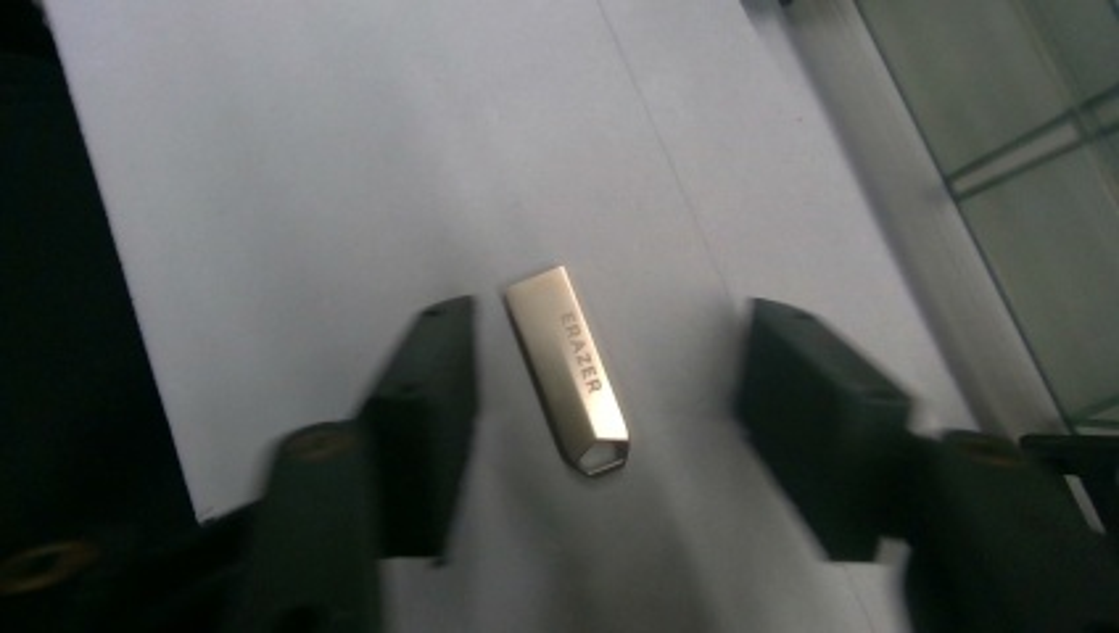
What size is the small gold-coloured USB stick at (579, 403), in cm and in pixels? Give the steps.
Real span: about 3.9 cm
Edge pixels: (532, 278), (606, 473)
Span in the image = sqrt((606 - 532)^2 + (473 - 278)^2) = 209 px
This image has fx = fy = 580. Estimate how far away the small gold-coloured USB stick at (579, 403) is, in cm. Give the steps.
Depth = focal length * real span / span in the image = 580 * 3.9 / 209 = 10.8 cm
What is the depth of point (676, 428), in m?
0.11
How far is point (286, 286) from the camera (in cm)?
11.1
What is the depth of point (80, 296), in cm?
12.4
